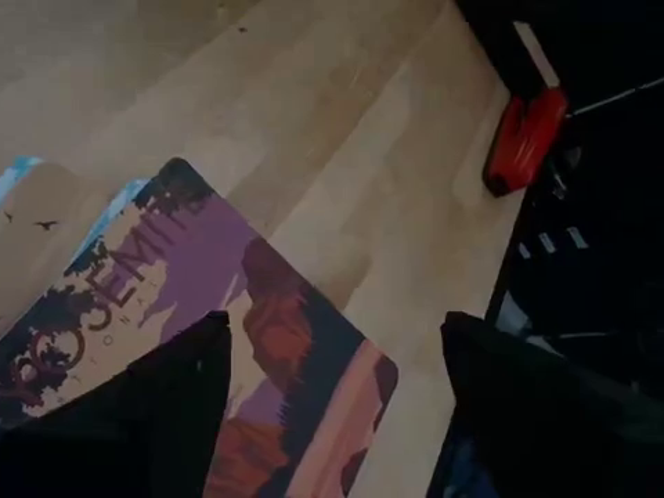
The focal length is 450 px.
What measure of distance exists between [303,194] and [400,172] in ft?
0.423

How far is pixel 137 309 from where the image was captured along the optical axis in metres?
0.218

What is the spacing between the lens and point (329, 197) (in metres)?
0.371

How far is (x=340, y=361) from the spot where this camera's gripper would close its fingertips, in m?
0.195

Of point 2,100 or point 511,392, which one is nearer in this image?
point 511,392

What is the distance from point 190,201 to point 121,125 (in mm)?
73

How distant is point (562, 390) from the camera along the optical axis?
0.070m

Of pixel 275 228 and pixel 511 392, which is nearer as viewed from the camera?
pixel 511 392

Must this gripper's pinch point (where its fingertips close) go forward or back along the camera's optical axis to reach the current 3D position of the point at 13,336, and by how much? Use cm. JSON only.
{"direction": "forward", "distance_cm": 7.3}

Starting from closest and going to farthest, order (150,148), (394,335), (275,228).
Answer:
(150,148) → (275,228) → (394,335)

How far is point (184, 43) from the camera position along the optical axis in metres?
0.306

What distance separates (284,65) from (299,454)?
0.293 metres

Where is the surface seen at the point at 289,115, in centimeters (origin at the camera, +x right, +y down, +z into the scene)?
(-3.4, -10.7, 35.9)

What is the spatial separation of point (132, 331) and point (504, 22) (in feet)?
2.054

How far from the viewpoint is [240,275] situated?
0.852ft

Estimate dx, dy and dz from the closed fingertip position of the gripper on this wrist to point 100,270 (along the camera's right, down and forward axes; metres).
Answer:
(-0.114, -0.010, 0.099)

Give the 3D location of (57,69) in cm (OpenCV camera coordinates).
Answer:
(-15.8, -10.3, 24.5)

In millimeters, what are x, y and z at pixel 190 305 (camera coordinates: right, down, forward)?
(-77, 30, 237)

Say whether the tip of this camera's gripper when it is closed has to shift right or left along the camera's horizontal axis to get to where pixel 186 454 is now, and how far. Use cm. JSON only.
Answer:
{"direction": "left", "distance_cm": 2.5}

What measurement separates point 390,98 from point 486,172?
17.0 centimetres

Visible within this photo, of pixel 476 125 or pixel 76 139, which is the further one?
pixel 476 125

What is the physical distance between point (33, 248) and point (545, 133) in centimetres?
55.4

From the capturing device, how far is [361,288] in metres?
0.375

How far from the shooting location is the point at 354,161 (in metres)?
0.401

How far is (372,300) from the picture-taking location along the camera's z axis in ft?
1.251

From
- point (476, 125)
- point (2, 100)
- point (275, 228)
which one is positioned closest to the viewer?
point (2, 100)

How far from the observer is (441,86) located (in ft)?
1.722
